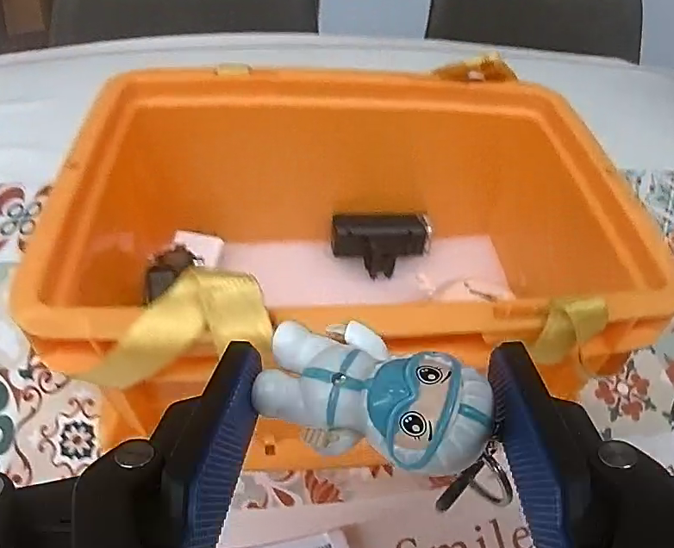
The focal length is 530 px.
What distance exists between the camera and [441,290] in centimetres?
33.0

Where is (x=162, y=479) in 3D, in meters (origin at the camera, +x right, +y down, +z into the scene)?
(-0.028, 0.033, 0.076)

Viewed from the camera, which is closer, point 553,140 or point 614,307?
point 614,307

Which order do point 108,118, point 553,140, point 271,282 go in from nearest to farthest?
1. point 108,118
2. point 553,140
3. point 271,282

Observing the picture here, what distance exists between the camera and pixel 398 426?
9.7 cm

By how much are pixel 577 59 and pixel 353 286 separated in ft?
1.98

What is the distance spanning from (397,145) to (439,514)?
0.23 metres

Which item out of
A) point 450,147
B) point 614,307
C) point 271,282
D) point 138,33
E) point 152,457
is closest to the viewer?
point 152,457

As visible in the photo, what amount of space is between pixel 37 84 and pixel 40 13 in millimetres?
773

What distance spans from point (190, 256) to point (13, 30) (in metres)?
1.23

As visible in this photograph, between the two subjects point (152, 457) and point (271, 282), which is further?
point (271, 282)

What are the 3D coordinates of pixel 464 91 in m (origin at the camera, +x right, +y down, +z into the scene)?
(0.080, -0.115, 0.314)

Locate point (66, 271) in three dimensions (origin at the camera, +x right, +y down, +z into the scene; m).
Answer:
(-0.116, 0.001, 0.207)

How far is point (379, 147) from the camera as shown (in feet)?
1.10

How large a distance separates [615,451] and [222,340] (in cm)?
13.1

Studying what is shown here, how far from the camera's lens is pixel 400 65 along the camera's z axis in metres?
0.63

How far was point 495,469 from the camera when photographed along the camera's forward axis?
0.29 m

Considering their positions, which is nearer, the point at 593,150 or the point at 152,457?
the point at 152,457

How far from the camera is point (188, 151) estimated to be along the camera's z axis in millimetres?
323

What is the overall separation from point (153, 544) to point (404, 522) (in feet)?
0.79

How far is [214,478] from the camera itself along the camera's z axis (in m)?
0.09

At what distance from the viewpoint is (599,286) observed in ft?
0.86

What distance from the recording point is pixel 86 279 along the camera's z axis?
0.23m
